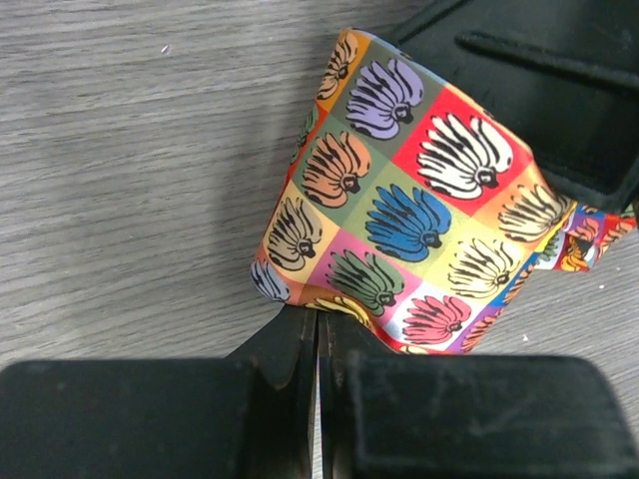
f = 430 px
In camera coordinates, the spot at pixel x=241, y=141 has a depth of 138 millimetres.
Of the spot at pixel x=369, y=228 and the spot at pixel x=207, y=151, nearest the camera position is the spot at pixel x=369, y=228.
The camera's distance to the spot at pixel x=397, y=338 comes out to 107 millimetres.
